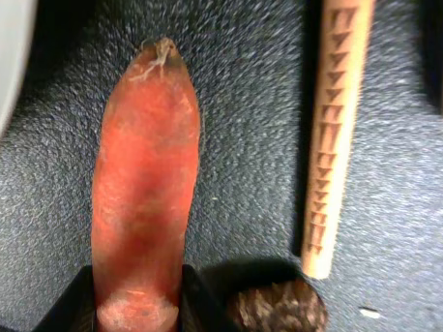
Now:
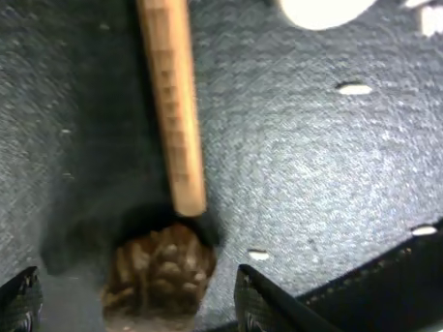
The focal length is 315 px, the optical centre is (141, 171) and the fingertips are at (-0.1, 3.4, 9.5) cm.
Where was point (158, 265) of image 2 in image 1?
[281, 316]
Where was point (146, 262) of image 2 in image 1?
[268, 312]
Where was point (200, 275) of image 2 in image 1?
[318, 330]
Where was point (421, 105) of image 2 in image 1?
out of view
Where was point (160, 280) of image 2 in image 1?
[282, 330]
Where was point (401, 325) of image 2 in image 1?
out of view
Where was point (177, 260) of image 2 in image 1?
[299, 315]
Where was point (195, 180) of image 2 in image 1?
[327, 251]
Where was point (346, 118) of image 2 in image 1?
out of view
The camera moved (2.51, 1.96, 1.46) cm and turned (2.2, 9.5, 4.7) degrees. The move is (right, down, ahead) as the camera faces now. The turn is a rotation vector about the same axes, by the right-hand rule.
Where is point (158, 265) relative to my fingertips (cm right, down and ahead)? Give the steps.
Match in image 1: (281, 316)
Lens distortion: small
Without the rotation = (281, 316) rotated by (-2.2, -9.5, -4.7) degrees = (235, 312)
Shift in x = 235 - 158 = 77 px
Pixels from centre = 235 - 141 = 94 px
Depth = (focal length * move right - pixels from centre * move ahead) / shift = (315 * 2.51 - 94 * 1.46) / 77 = (790.65 - 137.24) / 77 = 653.41 / 77 = 8.5 cm
Right of the camera = (x - centre x) * depth / focal length = (158 - 141) * 8.5 / 315 = 0.5 cm
Down from the camera = (y - centre y) * depth / focal length = (265 - 171) * 8.5 / 315 = 2.5 cm
From the fingertips = (right, down, depth) - fingertips = (0.5, 2.5, 8.5) - (-0.1, 3.4, 9.5) = (0.6, -0.9, -1.0) cm
Between the fingers? maybe
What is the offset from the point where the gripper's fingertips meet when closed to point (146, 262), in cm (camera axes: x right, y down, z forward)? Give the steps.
Match in image 1: (268, 312)
Lens distortion: small
Without the rotation = (268, 312) rotated by (-2.2, -9.5, -4.7) degrees = (223, 310)
Shift in x = 223 - 146 = 77 px
Pixels from centre = 223 - 141 = 82 px
Depth = (focal length * move right - pixels from centre * move ahead) / shift = (315 * 2.51 - 82 * 1.46) / 77 = (790.65 - 119.72) / 77 = 670.93 / 77 = 8.7 cm
Right of the camera = (x - centre x) * depth / focal length = (146 - 141) * 8.7 / 315 = 0.1 cm
Down from the camera = (y - centre y) * depth / focal length = (262 - 171) * 8.7 / 315 = 2.5 cm
From the fingertips = (right, down, depth) - fingertips = (0.1, 2.5, 8.7) - (-0.1, 3.4, 9.5) = (0.2, -0.9, -0.8) cm
Between the fingers? maybe
